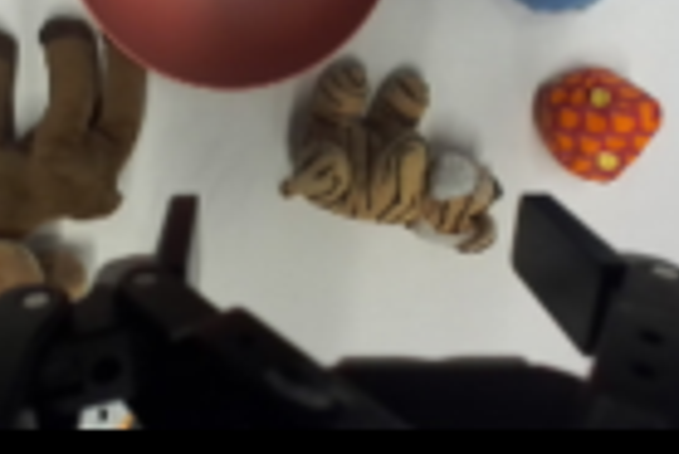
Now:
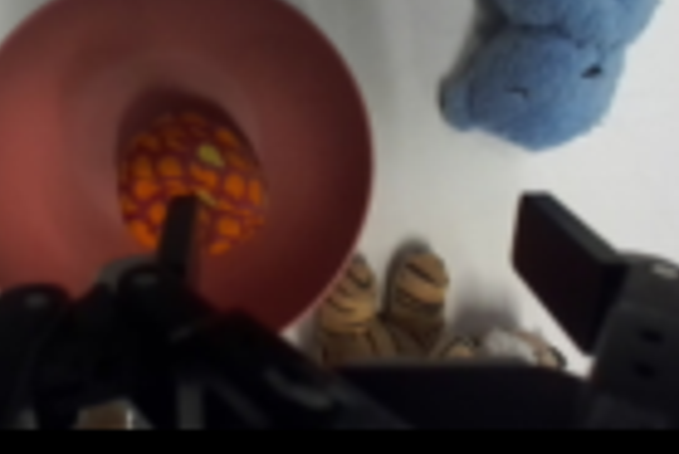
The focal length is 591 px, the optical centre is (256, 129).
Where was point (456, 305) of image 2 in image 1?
[430, 129]
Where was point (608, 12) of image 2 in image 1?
out of view
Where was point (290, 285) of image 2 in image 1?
[298, 53]
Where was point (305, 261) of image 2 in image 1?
[316, 38]
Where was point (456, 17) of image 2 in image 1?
out of view
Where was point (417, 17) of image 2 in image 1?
out of view
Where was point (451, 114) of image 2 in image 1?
out of view
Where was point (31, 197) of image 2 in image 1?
out of view
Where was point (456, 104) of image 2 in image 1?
out of view
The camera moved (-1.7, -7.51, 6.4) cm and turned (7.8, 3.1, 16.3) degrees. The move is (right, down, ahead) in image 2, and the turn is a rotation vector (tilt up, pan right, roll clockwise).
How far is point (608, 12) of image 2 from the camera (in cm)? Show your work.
Match in image 1: out of view, so can't triangulate
Depth ≈ 25.7 cm
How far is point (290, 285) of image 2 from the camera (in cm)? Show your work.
Match in image 1: (298, 53)
Lens distortion: small
Corrected for the turn = (298, 53) rotated by (-7.8, -3.1, -16.3) degrees = (255, 129)
Parallax in y = 129 - 285 = -156 px
Pixels from centre = 129 - 129 = 0 px
Depth = (focal length · move down - pixels from centre · move ahead) / parallax = (591 · (-7.51) - 0 · 6.4) / (-156) = (-4438.41 - 0) / (-156) = -4438.41 / (-156) = 28.5 cm
